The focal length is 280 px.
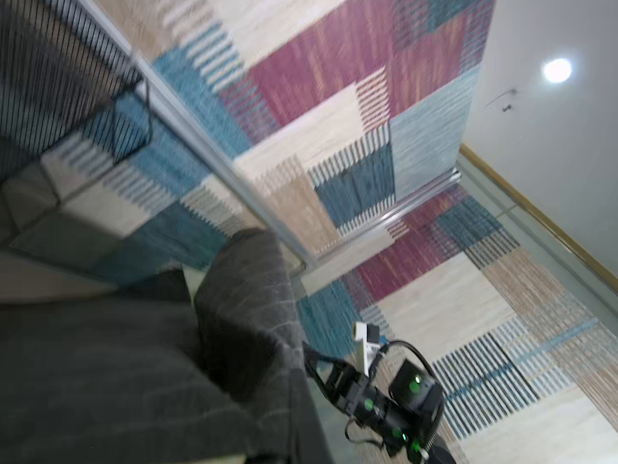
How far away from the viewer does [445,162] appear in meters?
0.906

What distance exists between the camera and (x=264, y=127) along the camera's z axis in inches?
20.16

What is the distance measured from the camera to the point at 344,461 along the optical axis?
0.064 meters

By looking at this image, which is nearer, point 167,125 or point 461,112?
point 167,125

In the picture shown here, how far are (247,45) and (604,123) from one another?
219.8cm

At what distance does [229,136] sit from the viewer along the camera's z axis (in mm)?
497

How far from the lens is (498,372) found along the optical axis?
0.768 metres

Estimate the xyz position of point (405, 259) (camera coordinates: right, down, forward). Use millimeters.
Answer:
(307, 82, 943)

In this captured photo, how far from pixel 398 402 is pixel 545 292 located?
56.4 cm

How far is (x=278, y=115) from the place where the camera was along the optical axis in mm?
505

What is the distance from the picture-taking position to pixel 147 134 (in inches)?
16.34

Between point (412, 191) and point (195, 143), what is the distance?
2.410 ft

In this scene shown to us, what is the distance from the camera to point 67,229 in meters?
0.488

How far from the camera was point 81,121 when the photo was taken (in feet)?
1.225

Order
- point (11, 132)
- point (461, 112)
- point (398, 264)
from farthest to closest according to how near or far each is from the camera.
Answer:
point (398, 264), point (461, 112), point (11, 132)

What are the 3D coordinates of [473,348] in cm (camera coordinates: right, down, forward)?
(43.7, 29.1, 80.2)

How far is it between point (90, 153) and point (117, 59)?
15.5cm

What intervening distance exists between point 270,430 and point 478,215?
3.295ft

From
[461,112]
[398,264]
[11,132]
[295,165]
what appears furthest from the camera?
[398,264]

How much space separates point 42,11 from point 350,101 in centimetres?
45.7

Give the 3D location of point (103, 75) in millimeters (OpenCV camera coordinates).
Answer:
(-270, -192, 342)

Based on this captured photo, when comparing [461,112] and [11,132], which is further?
[461,112]

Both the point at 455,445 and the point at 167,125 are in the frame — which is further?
the point at 455,445
